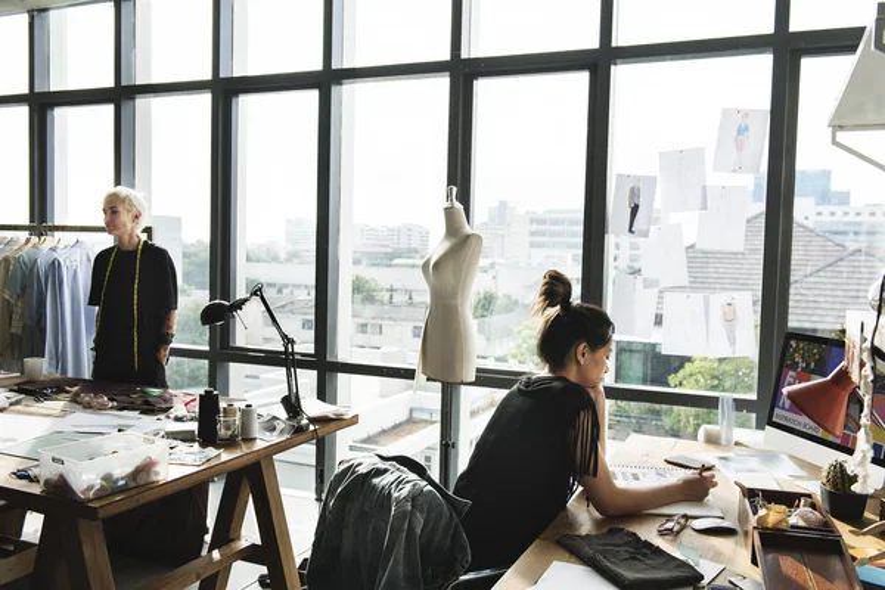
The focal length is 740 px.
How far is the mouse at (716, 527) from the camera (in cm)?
176.0
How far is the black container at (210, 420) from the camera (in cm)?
236.5
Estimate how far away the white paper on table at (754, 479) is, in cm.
213.1
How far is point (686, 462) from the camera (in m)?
2.439
